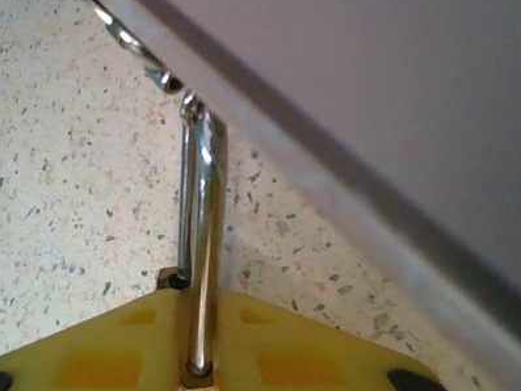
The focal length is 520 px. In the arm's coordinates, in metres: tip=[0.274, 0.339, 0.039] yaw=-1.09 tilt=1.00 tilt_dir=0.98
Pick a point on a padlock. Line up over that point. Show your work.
Padlock: pixel (201, 345)
Going straight down, the gripper lands at: (277, 316)
Gap right in the image ≈ -0.005 m
Gap up in the image ≈ -0.005 m
Image right, in the arm's axes = (cos(yaw), sin(yaw)) = (cos(-1.09), sin(-1.09)) = (0.462, -0.887)
Image up, in the arm's axes = (-sin(yaw), cos(yaw)) = (0.887, 0.462)
Move = gap right · image right + gap up · image up = -0.005 · (0.462, -0.887) + (-0.005) · (0.887, 0.462) = (-0.007, 0.002) m
New position = tip + move = (0.274, 0.339) + (-0.007, 0.002) = (0.267, 0.341) m
Distance to move = √((-0.007)² + 0.002²) = 0.007 m
Lined up before moving (within 0.02 m)? 0.007 < 0.02, so yes
